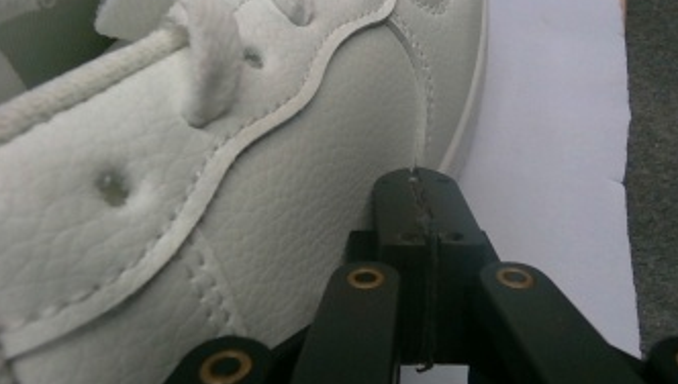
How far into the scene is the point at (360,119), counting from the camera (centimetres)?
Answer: 9.5 centimetres
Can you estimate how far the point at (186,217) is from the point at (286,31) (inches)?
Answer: 1.6 inches
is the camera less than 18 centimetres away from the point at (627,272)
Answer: Yes
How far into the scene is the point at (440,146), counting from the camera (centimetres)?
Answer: 13.2 centimetres
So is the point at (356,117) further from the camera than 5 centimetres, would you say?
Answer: Yes
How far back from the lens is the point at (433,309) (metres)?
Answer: 0.076 metres
